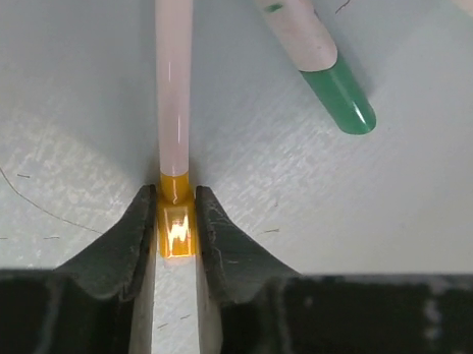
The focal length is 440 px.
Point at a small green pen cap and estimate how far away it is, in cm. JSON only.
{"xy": [334, 86], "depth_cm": 13.1}
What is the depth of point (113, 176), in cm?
14.6
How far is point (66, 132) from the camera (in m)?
0.133
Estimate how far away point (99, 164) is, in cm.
14.2
